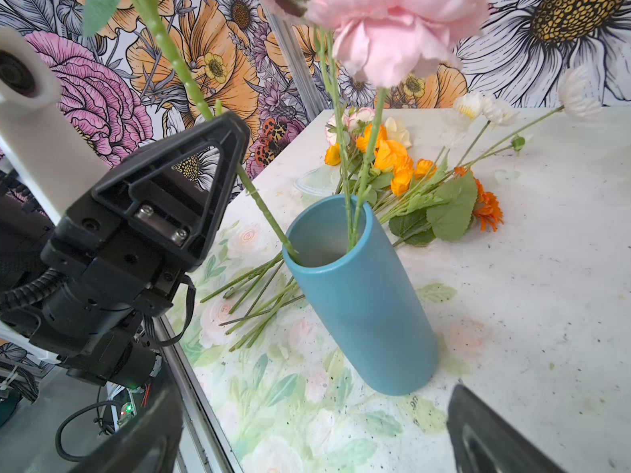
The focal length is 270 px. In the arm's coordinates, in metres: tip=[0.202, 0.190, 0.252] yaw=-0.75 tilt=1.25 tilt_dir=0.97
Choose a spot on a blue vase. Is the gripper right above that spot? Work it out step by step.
Blue vase: pixel (355, 285)
Spot straight below the gripper: below the picture
Gap right in the picture ≈ 0.009 m
Gap up in the picture ≈ 0.075 m
Picture right, in the arm's axes = (cos(yaw), sin(yaw)) = (cos(-0.75), sin(-0.75)) = (0.732, -0.682)
Picture up, in the arm's axes = (-sin(yaw), cos(yaw)) = (0.682, 0.732)
Move = gap right × picture right + gap up × picture up = 0.009 × (0.732, -0.682) + 0.075 × (0.682, 0.732) = (0.058, 0.049) m
Target = tip + move = (0.202, 0.190) + (0.058, 0.049) = (0.260, 0.239) m
Length of the move = √(0.058² + 0.049²) = 0.076 m
Lined up (within 0.02 m)? 0.076 ≥ 0.02, so no
